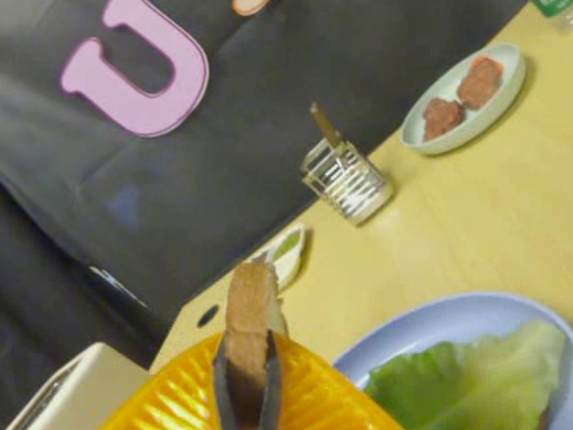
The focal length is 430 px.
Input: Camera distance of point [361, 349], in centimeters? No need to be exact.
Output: 31
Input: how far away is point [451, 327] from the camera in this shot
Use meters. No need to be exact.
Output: 0.27
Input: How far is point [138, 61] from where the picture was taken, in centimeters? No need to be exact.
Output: 84
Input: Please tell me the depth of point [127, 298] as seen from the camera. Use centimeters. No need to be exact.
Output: 104
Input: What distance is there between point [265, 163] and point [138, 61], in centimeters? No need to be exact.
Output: 38
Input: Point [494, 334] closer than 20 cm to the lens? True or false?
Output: False
